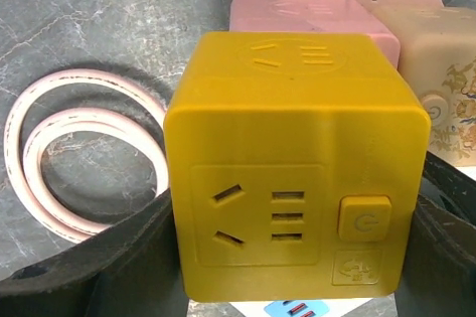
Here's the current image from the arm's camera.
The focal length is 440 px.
If the arm drove the camera straight at either of the pink block seen at (261, 13) or the yellow cube plug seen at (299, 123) at the same speed, which would leave more time to stop before impact? the pink block
Calling sorted(objects, key=lambda o: o.y) on pixel coordinates with y pointing down, which is last, the pink block seen at (261, 13) or the yellow cube plug? the yellow cube plug
If detections are sorted by top-left-origin y in ascending order, which comes first, the yellow cube plug or the pink block seen at (261, 13)? the pink block
Towing the yellow cube plug and the pink block seen at (261, 13) away from the lens together, is the pink block seen at (261, 13) the trailing one? no
